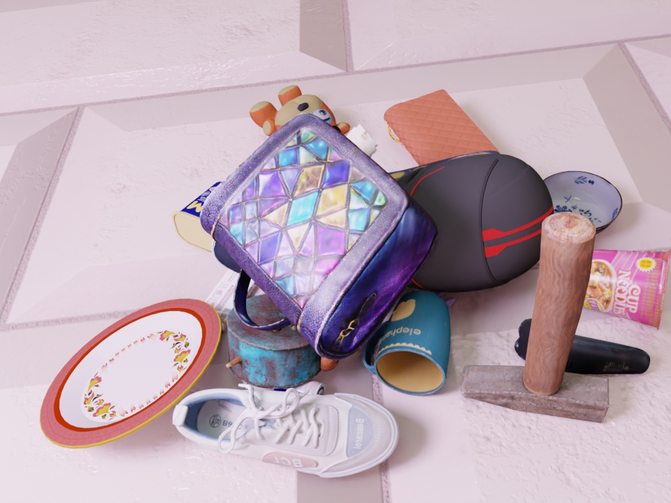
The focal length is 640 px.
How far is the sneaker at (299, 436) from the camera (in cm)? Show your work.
Edge pixels: (183, 399), (394, 450)
Physical size parallel to the image plane ≈ 22.8 cm
Size in pixels = √((394 - 183)² + (450 - 399)²) = 217 px
Distance = focal length · physical size / size in pixels = 640 · 22.8 / 217 = 67.2 cm
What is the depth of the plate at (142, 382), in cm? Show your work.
Edge pixels: (43, 433), (218, 315)
Physical size parallel to the image plane ≈ 25.2 cm
Size in pixels = √((218 - 43)² + (433 - 315)²) = 211 px
Distance = focal length · physical size / size in pixels = 640 · 25.2 / 211 = 76.4 cm
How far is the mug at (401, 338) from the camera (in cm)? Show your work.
Edge pixels: (413, 290), (413, 395)
Physical size parallel to the image plane ≈ 12.4 cm
Size in pixels = 395 - 290 = 105 px
Distance = focal length · physical size / size in pixels = 640 · 12.4 / 105 = 75.6 cm
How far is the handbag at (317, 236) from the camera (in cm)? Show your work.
Edge pixels: (231, 174), (392, 309)
Physical size parallel to the image plane ≈ 22.5 cm
Size in pixels = √((392 - 231)² + (309 - 174)²) = 210 px
Distance = focal length · physical size / size in pixels = 640 · 22.5 / 210 = 68.6 cm
